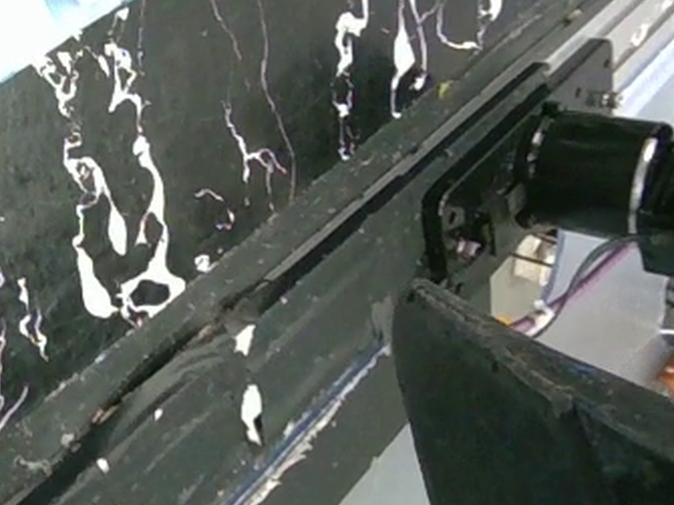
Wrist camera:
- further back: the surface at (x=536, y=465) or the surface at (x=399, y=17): the surface at (x=399, y=17)
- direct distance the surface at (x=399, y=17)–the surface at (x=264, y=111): 9 cm
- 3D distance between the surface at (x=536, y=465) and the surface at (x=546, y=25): 42 cm
